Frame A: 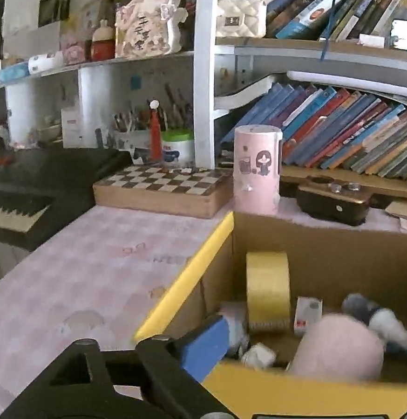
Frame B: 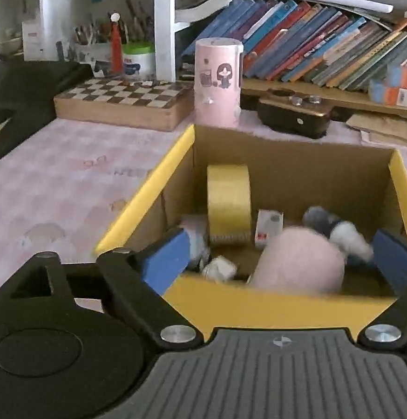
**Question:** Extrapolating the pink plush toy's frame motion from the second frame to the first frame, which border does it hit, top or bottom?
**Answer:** bottom

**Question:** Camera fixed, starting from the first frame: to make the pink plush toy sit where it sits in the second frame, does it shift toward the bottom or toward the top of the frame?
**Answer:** toward the top

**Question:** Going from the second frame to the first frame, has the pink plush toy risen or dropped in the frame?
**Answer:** dropped

